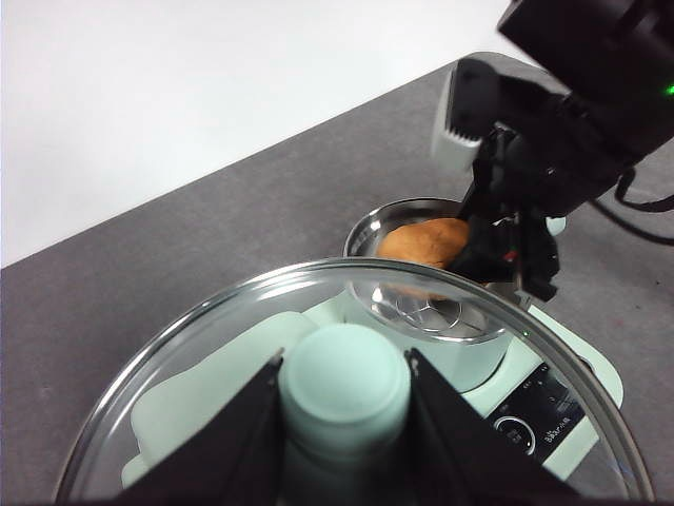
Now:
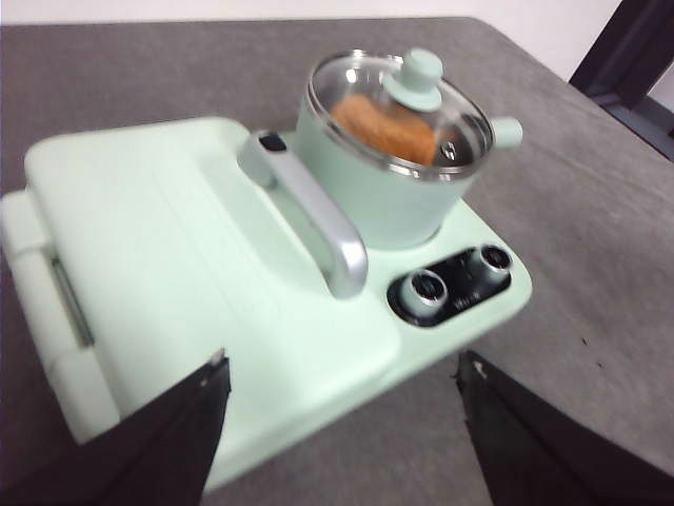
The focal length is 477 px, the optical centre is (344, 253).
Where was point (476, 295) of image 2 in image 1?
[566, 420]
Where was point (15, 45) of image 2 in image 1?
[82, 256]
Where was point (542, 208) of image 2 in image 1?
[608, 258]
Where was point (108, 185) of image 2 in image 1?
hidden
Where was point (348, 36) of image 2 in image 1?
[363, 126]
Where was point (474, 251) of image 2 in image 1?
[547, 369]
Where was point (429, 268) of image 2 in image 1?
[509, 402]
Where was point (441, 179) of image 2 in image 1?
[499, 335]
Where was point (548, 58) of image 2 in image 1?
hidden
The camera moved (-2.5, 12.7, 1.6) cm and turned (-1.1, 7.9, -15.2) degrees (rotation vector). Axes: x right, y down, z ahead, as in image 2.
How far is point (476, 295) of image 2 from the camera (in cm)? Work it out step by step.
Same point in image 1: (566, 420)
Lens distortion: small
With the camera's turn undone = (566, 420) rotated by (1.1, -7.9, 15.2) degrees = (443, 444)
Parallax in y = 444 - 295 = 149 px
Pixels from centre = 444 - 253 = 191 px
Depth = (focal length · move down - pixels from centre · move ahead) / parallax = (477 · 12.7 - 191 · 1.6) / 149 = (6057.9 - 305.6) / 149 = 5752.3 / 149 = 38.6 cm
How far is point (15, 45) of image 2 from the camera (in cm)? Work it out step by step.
Same point in image 1: (82, 256)
Lens distortion: small
With the camera's turn undone = (82, 256) rotated by (1.1, -7.9, 15.2) degrees = (0, 162)
Parallax in y = 162 - 45 = 117 px
Pixels from centre = 162 - 253 = -91 px
Depth = (focal length · move down - pixels from centre · move ahead) / parallax = (477 · 12.7 - (-91) · 1.6) / 117 = (6057.9 - (-145.6)) / 117 = 6203.5 / 117 = 53.0 cm
